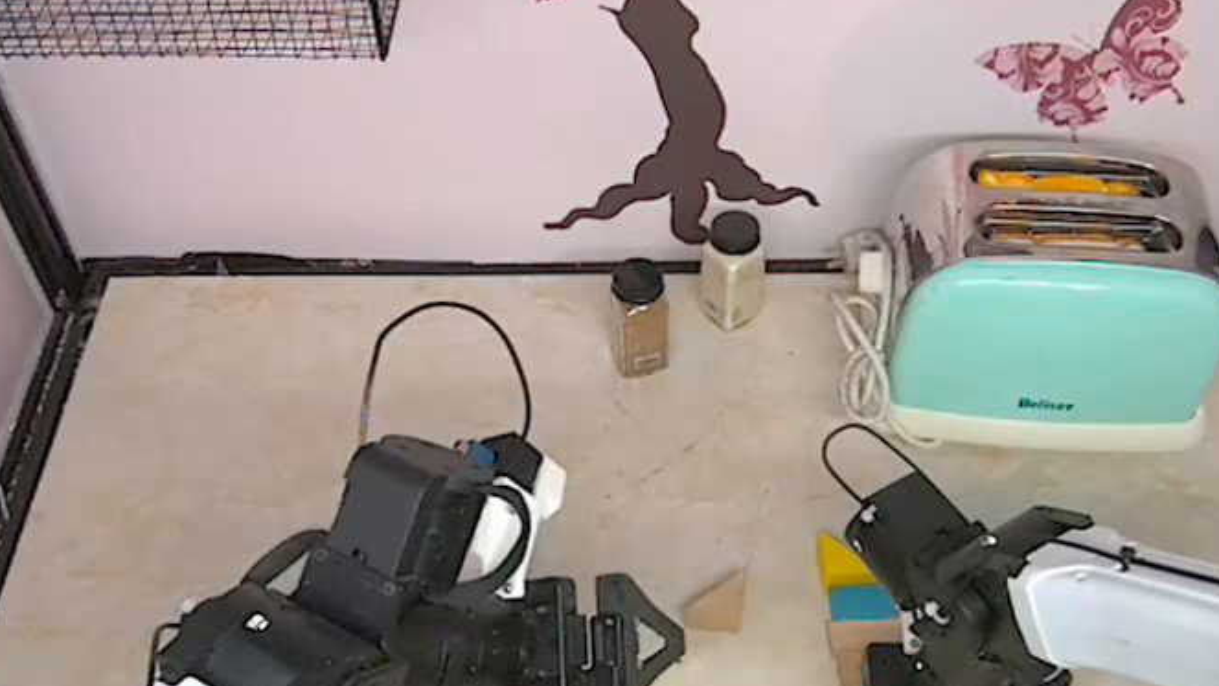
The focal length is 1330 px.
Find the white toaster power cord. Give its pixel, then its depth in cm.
(868, 262), 109.2 cm
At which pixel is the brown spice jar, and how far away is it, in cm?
(644, 328), 112.8 cm
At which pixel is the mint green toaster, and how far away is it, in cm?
(1050, 297), 99.2 cm
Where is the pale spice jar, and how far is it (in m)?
(732, 269), 1.136 m
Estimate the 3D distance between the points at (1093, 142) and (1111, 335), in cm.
24.5
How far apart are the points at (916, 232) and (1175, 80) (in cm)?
29.5
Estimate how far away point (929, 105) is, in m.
1.168
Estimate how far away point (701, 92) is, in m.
1.150
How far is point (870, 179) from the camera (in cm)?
121.3
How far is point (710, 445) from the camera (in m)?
1.111
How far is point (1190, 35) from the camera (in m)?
1.106
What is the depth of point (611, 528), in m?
1.068
